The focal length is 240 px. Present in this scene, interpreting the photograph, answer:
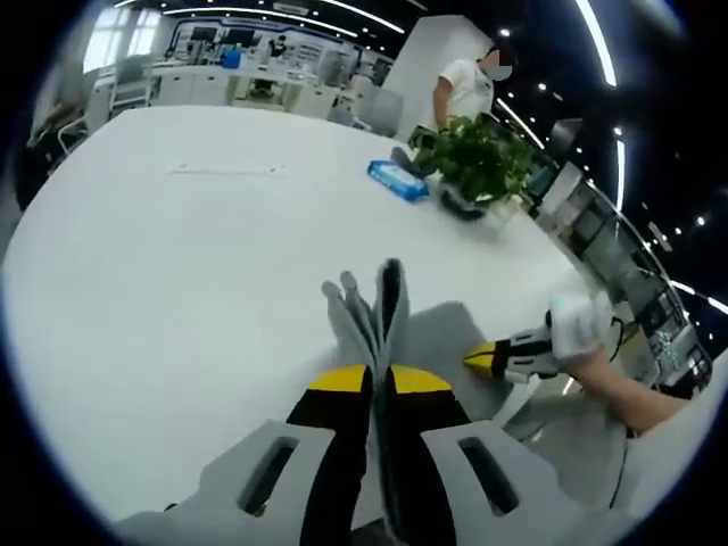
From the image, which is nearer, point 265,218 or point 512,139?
point 265,218

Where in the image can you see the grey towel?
(375, 302)

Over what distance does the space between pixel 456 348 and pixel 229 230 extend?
14.64 inches

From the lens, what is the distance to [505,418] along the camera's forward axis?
10.23 inches

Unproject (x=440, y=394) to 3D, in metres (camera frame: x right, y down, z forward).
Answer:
(0.025, 0.048, 0.079)

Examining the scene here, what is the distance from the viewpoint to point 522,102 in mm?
3889

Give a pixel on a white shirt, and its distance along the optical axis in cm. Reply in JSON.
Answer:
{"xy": [464, 89], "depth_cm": 116.4}

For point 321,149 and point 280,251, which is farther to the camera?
point 321,149

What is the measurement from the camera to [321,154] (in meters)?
0.63

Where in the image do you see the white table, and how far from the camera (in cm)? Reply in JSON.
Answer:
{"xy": [171, 284], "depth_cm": 20.6}

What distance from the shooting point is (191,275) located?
0.749 ft

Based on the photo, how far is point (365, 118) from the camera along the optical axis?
6.742 feet

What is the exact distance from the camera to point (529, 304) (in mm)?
527

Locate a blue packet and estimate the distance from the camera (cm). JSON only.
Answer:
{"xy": [398, 180], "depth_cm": 61.3}

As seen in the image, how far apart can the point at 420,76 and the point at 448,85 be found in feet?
7.30

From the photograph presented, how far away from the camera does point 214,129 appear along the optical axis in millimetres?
514

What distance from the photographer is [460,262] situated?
19.92 inches

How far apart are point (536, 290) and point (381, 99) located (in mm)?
2209

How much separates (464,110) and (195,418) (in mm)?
1786

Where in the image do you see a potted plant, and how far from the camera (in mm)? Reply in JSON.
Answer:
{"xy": [478, 159], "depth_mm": 572}

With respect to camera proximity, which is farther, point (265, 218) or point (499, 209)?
point (499, 209)

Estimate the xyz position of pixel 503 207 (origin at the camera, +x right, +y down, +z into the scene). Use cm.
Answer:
(41.2, -18.4, 66.9)
